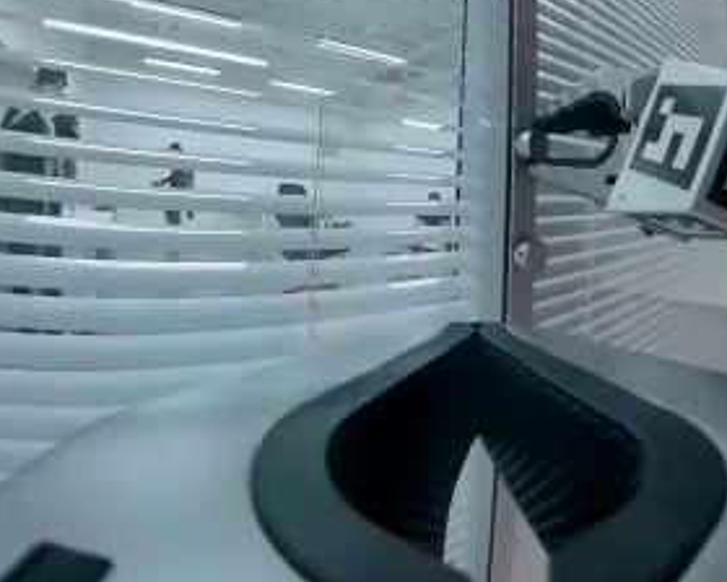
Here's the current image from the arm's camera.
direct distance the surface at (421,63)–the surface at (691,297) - 0.60 m
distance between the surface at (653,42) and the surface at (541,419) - 0.59 m
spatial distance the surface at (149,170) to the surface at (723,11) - 1.14 m
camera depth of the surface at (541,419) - 0.09 m
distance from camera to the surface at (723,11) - 0.50 m
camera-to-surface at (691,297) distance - 0.52 m
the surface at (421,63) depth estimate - 0.25 m
